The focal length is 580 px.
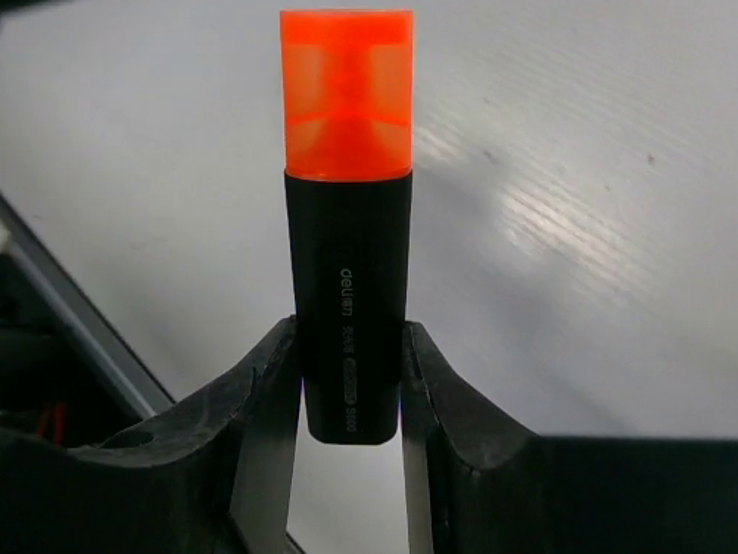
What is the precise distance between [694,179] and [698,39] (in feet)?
0.22

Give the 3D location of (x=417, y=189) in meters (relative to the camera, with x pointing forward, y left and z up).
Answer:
(0.318, -0.027, 0.048)

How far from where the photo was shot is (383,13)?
0.366 ft

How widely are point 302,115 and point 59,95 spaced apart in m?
0.41

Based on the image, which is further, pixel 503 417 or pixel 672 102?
pixel 672 102

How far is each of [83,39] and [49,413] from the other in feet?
0.93

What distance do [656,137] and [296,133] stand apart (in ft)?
0.70

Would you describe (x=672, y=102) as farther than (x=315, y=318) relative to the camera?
Yes

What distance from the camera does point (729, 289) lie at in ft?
0.83

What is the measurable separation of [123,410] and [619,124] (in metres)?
0.35

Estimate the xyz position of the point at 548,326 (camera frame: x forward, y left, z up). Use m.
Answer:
(0.284, -0.088, -0.024)

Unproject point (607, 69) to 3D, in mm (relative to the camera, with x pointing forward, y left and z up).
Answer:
(280, -118, 102)

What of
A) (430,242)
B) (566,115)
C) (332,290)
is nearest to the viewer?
(332,290)

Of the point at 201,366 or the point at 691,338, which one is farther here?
the point at 201,366

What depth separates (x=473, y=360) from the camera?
0.30m

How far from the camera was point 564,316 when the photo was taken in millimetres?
281

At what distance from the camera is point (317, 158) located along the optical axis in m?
0.12

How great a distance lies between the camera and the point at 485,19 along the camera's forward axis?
308mm

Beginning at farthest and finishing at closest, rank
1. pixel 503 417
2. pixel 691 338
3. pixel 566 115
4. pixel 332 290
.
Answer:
pixel 566 115 > pixel 691 338 > pixel 332 290 > pixel 503 417

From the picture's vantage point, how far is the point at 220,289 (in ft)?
1.21

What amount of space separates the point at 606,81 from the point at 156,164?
0.29 m

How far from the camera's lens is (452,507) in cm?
4.8

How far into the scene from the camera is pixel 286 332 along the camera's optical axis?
0.14 m
